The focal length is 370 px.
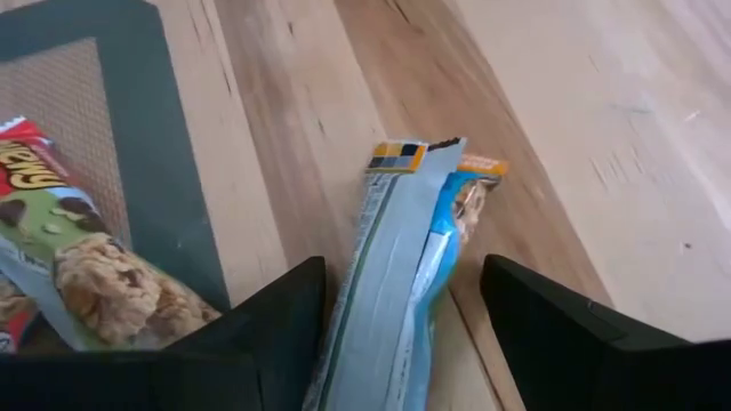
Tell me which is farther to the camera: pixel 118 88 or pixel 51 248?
pixel 118 88

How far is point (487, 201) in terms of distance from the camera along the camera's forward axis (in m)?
0.118

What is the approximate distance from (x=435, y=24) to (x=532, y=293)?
105 mm

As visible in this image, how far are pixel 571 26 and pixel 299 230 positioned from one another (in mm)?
122

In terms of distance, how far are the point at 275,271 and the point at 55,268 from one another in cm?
5.4

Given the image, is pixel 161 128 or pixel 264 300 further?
pixel 161 128

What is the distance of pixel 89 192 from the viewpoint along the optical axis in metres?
0.125

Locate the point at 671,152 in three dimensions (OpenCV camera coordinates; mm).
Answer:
(99, -18, 120)

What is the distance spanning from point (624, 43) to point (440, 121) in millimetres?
74

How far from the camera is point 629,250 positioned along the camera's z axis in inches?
4.42

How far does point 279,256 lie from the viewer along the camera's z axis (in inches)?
4.57

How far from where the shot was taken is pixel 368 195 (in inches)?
4.26

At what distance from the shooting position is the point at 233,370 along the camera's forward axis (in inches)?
1.96

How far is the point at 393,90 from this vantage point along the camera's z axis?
0.130 metres

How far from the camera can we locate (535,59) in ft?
0.432

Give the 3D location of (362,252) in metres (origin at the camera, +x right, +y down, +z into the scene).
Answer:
(-0.002, 0.012, 0.097)

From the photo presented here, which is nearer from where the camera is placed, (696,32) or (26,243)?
(26,243)
